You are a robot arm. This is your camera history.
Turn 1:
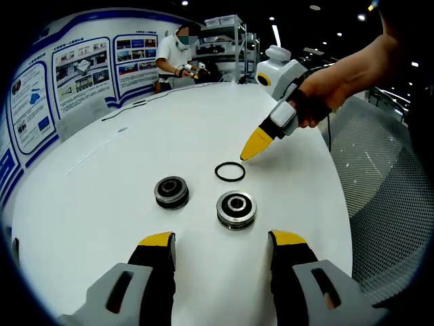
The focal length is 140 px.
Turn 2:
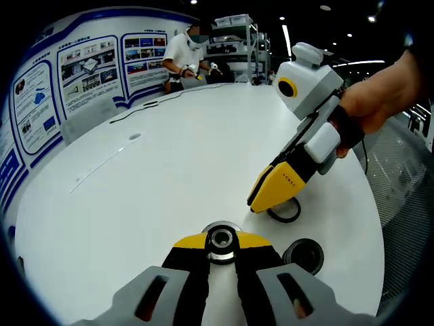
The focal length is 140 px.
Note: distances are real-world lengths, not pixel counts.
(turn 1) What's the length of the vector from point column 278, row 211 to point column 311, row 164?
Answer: about 0.131 metres
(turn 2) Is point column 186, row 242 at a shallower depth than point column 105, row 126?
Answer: yep
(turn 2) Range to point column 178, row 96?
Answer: about 0.887 metres
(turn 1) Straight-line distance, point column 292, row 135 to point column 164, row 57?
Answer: about 1.420 metres
